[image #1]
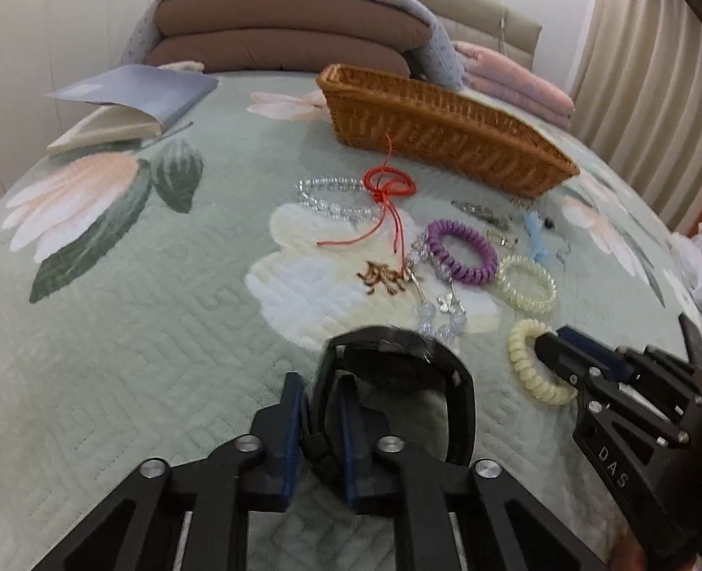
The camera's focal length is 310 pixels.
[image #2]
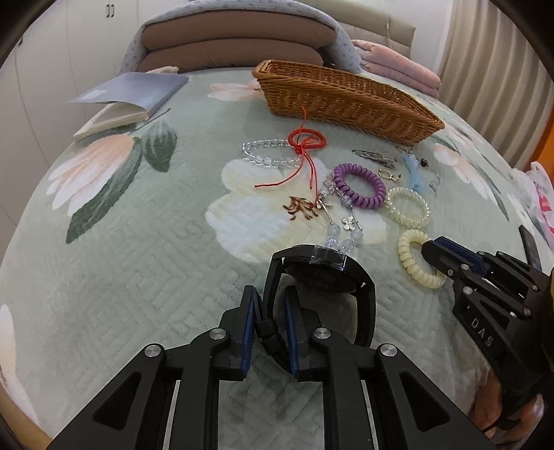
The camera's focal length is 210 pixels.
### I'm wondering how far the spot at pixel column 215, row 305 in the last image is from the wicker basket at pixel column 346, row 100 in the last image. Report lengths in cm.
approximately 26.3 cm

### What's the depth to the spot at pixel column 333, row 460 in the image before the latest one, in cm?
approximately 9.2 cm

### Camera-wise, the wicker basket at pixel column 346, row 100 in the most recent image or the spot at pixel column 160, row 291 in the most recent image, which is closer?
the spot at pixel column 160, row 291 in the most recent image

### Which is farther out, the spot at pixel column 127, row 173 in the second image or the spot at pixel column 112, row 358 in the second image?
the spot at pixel column 127, row 173 in the second image

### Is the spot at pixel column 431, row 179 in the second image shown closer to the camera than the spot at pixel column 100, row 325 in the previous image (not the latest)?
no

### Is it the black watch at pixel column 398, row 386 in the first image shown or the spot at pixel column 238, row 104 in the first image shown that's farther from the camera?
the spot at pixel column 238, row 104 in the first image shown

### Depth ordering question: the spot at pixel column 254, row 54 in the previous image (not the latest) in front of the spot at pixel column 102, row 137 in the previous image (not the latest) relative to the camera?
no

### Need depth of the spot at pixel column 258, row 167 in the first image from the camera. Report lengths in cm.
approximately 23.3 cm

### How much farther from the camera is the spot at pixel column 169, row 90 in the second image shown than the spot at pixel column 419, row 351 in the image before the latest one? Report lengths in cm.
23.3 cm

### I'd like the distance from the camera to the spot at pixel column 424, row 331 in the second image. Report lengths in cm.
approximately 11.0 cm

